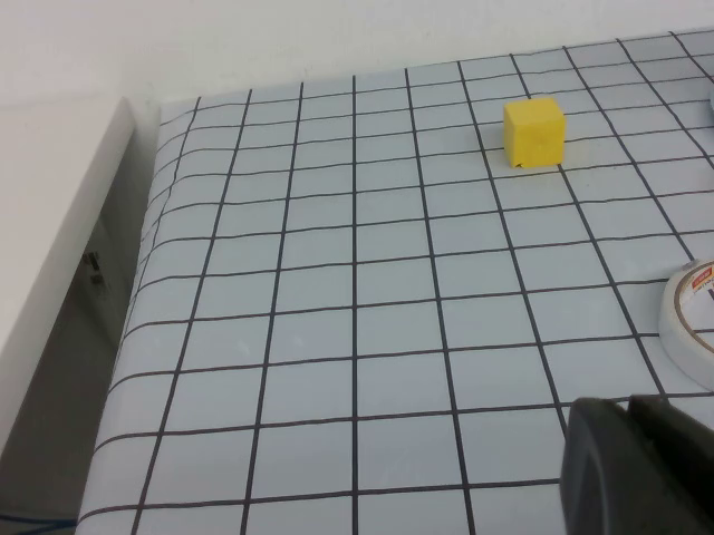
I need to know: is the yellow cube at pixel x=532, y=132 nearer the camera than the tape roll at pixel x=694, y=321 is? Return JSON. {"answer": false}
